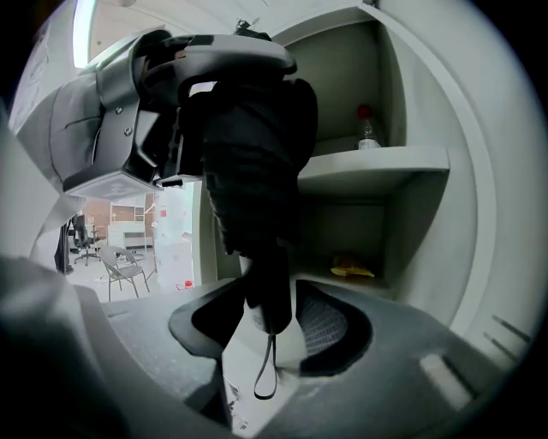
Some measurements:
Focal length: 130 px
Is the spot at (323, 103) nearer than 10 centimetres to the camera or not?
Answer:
No
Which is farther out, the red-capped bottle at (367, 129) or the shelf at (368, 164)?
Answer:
red-capped bottle
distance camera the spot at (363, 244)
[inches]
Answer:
14.6
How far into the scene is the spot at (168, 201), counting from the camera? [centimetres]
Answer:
103.1
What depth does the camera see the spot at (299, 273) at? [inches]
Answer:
13.4
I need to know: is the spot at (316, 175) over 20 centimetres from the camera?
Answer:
No
